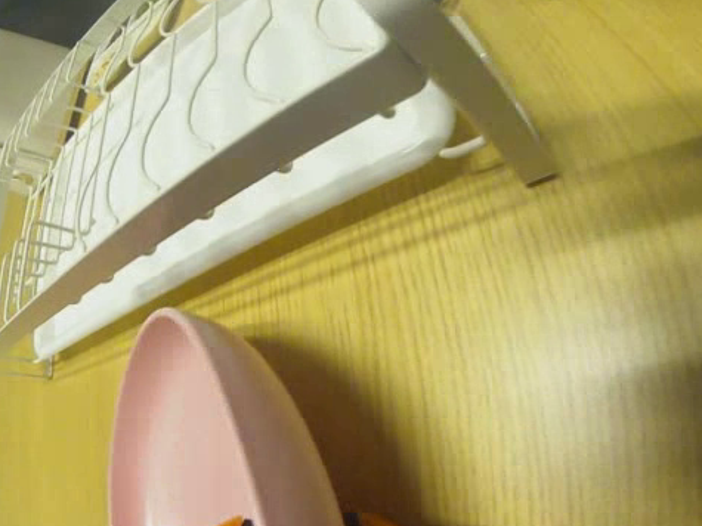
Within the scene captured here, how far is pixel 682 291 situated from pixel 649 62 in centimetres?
9.1

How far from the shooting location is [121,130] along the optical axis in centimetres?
34.7

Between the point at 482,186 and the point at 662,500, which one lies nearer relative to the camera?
the point at 662,500

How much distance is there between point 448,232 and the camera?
0.164 metres

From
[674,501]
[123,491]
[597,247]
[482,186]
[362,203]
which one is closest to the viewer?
[674,501]

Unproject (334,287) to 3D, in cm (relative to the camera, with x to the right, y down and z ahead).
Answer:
(-0.6, 1.1, 18.7)

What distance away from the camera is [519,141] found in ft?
0.401

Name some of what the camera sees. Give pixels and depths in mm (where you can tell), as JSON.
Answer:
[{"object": "wooden table", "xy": [664, 268], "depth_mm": 119}, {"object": "pink plate", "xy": [207, 473]}, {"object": "white rack", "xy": [222, 120], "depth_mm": 259}]

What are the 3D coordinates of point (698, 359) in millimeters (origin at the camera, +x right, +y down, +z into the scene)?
(98, 25, 107)

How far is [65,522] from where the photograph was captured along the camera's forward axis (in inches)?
11.32

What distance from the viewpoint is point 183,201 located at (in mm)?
128

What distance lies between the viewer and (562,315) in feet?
0.441

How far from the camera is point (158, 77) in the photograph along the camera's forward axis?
1.090 feet

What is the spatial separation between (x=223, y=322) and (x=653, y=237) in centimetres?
18.3

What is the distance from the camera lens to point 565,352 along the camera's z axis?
0.131 metres

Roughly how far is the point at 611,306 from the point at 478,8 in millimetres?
150

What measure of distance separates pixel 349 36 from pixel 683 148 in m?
0.161
